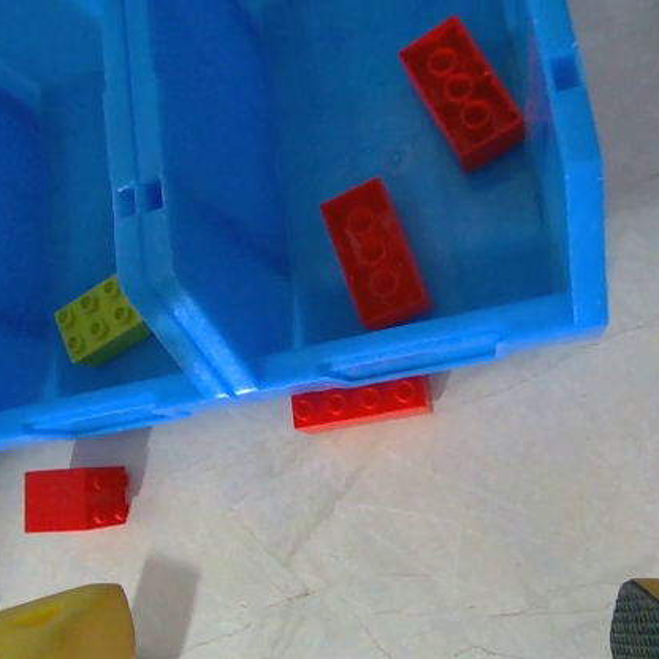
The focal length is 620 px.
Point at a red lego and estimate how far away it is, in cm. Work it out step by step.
Location: (471, 106)
Opposite edges: (427, 33), (500, 154)
Size in pixels = sqrt((500 - 427)**2 + (154 - 33)**2) = 141 px
Actual size ~ 6.8 cm
Distance from the camera = focal length * actual size / size in pixels = 620 * 6.8 / 141 = 29.9 cm
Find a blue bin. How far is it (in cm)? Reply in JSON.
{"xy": [252, 110], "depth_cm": 31.3}
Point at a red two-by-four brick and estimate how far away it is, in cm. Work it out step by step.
Location: (361, 220)
Opposite edges: (342, 268), (407, 243)
Size in pixels = sqrt((407 - 342)**2 + (268 - 243)**2) = 70 px
Actual size ~ 3.3 cm
Distance from the camera = focal length * actual size / size in pixels = 620 * 3.3 / 70 = 29.2 cm
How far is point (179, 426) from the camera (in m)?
0.33
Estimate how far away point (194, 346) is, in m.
0.24
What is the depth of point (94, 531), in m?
0.34
